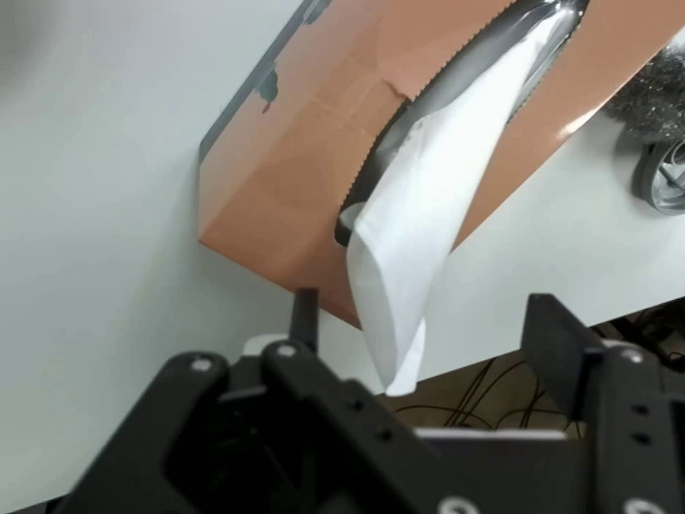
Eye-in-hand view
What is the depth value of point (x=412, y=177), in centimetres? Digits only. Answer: 17.9
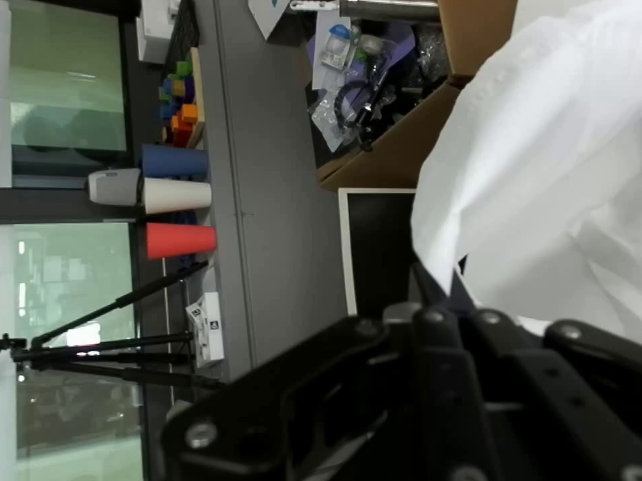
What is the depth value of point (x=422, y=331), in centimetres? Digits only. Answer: 11.9
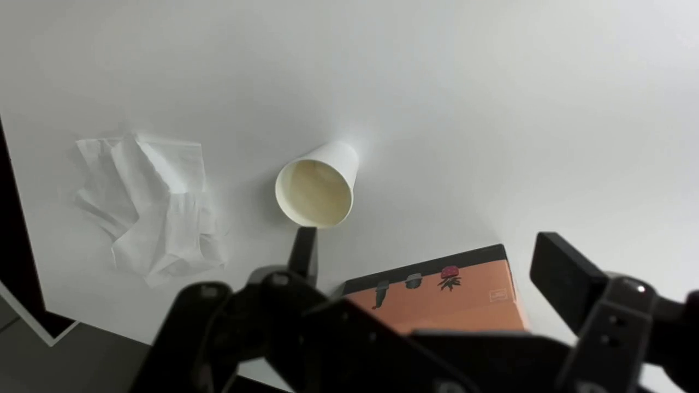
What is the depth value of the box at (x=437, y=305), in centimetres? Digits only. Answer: 47.5
